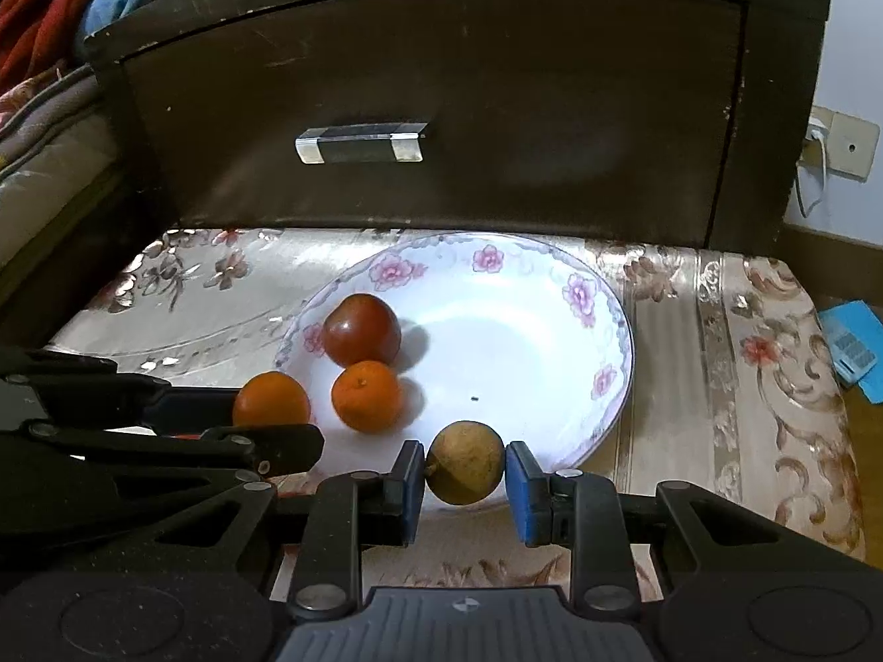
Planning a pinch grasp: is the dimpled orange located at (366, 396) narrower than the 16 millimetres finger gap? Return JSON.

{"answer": false}

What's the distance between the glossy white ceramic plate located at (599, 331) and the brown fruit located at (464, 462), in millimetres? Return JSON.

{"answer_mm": 133}

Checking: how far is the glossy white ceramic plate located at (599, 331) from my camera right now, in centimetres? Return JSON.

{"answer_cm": 24.0}

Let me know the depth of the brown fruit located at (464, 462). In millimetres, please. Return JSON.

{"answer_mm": 131}

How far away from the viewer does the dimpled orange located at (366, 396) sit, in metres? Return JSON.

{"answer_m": 0.222}

